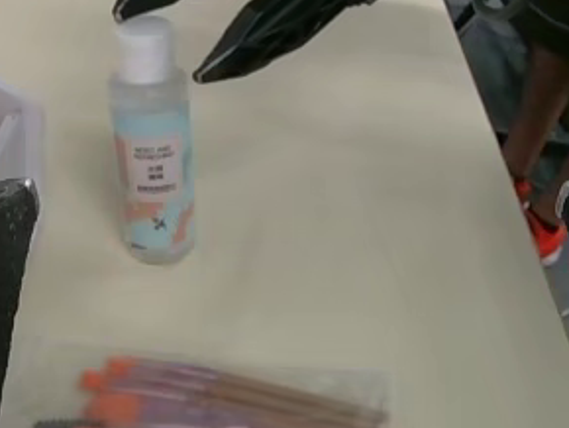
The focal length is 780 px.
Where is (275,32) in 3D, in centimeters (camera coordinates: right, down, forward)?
(-0.4, -6.8, 28.6)

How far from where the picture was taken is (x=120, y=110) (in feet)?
0.927

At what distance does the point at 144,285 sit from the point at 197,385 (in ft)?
0.182

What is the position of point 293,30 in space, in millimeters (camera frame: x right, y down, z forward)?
(3, -71, 293)

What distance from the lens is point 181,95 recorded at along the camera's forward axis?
0.279 meters

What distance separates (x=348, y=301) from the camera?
33.2 cm

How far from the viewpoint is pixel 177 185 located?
0.971 ft

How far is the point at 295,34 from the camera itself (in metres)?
0.297

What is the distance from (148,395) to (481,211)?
0.659 feet

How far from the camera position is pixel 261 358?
0.298m

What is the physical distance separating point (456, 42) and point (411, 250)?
0.770ft

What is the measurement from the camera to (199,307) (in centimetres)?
31.4

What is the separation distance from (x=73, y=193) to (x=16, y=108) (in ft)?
0.262

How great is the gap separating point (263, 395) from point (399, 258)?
107 mm

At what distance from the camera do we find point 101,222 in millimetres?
343

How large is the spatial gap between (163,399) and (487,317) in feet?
0.478

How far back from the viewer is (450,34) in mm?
552

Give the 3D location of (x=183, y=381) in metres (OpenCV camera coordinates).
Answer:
(-0.037, 0.059, 0.281)
